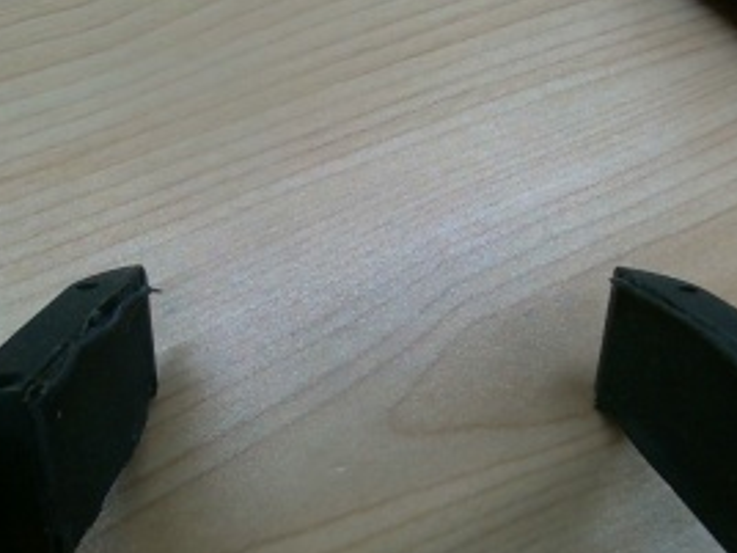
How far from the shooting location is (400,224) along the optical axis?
121 millimetres

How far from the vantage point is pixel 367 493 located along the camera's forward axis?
96mm

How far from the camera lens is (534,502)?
98 mm

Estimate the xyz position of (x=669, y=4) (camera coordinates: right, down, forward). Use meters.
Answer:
(0.077, -0.070, 0.159)

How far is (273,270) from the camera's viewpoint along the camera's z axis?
0.374ft

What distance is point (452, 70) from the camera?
14.3cm

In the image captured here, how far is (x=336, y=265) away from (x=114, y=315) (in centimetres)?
4.9

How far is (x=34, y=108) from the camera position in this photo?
128mm

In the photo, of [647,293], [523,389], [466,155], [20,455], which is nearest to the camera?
[20,455]

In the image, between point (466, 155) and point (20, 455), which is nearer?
point (20, 455)

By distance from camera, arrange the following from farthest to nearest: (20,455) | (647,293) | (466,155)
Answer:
(466,155)
(647,293)
(20,455)

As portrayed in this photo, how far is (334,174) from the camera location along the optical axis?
0.126m

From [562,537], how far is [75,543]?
2.80 inches

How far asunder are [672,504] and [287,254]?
3.06 inches

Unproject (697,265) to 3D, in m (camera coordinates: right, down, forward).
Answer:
(0.064, -0.002, 0.122)

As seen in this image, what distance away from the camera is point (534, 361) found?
109mm

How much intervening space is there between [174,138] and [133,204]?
0.74 inches

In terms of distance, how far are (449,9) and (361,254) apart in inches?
3.00

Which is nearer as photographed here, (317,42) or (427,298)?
(427,298)

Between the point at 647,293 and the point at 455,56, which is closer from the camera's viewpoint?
the point at 647,293

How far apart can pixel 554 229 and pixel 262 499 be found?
0.249 feet

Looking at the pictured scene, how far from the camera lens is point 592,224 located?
0.408 ft

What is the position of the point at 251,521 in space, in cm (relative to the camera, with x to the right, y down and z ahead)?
(-1.8, 3.8, 9.3)
